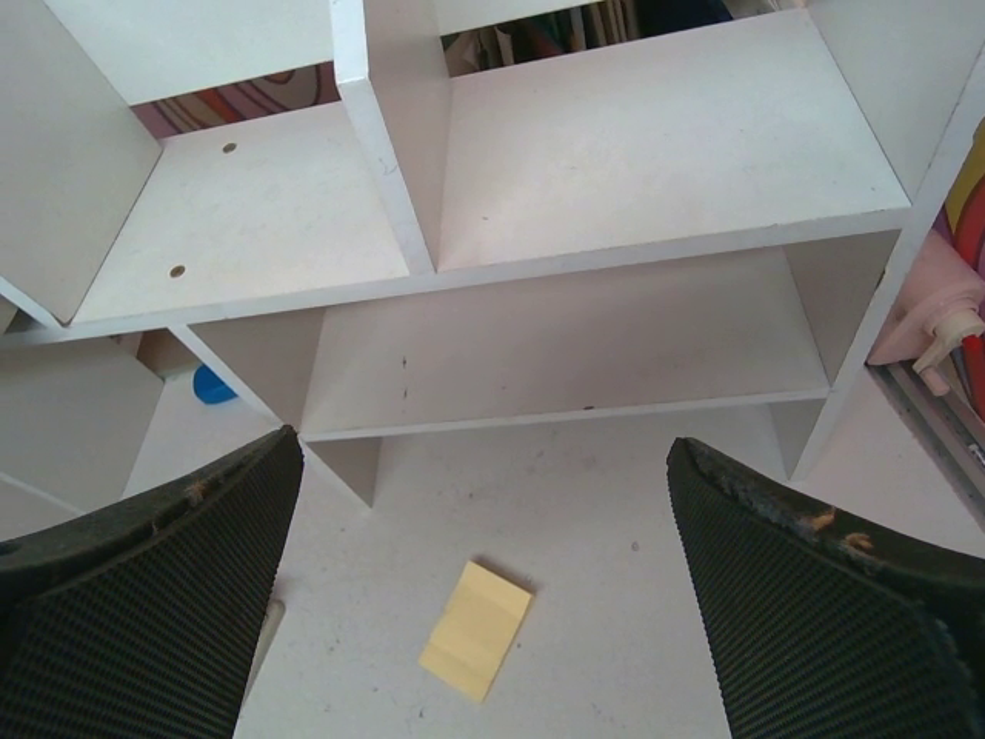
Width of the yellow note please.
51 mm
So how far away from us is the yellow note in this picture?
409 mm
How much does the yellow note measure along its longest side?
77 mm
